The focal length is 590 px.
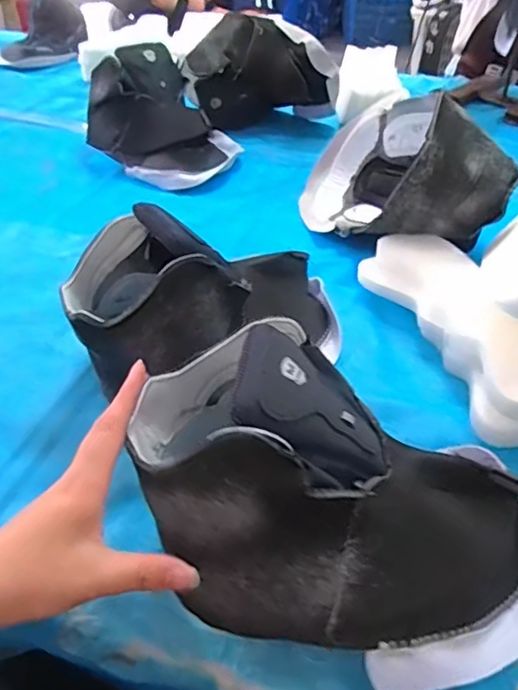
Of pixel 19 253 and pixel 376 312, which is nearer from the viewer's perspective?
pixel 376 312

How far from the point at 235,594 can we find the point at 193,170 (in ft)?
2.023

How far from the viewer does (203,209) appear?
78.3 cm

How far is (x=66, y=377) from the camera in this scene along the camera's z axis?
1.817 ft

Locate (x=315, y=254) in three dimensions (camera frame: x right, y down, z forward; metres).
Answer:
(0.066, -0.107, 0.698)

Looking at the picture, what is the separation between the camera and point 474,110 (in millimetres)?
996

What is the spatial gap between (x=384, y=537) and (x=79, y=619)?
0.210 meters

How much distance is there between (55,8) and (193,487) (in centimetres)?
128.0

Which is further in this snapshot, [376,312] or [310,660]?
[376,312]

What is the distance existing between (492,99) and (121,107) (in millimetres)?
671

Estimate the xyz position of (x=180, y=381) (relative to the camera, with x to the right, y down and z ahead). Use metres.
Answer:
(-0.055, 0.025, 0.413)

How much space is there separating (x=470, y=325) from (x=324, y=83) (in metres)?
0.547

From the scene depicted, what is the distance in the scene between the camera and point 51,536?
0.316 m

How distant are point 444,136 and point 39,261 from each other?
1.558ft

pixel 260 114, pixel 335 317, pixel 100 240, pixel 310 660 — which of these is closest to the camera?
pixel 310 660

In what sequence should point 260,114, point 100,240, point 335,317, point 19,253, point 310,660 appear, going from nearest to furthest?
point 310,660 → point 100,240 → point 335,317 → point 19,253 → point 260,114

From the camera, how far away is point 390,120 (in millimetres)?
721

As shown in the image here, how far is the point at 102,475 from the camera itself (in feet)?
1.115

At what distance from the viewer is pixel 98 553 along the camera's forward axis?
320 mm

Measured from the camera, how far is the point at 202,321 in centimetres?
47.4

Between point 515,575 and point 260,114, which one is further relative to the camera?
point 260,114

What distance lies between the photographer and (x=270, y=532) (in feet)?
1.101

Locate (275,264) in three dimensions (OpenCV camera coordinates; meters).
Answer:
(0.016, -0.079, 0.576)
